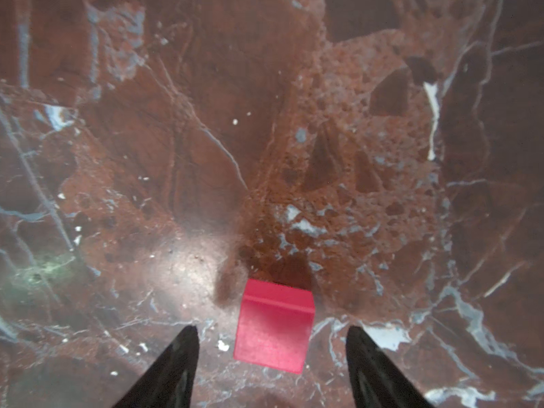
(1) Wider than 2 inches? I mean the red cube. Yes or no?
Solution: no
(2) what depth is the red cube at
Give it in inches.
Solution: 3.7 inches
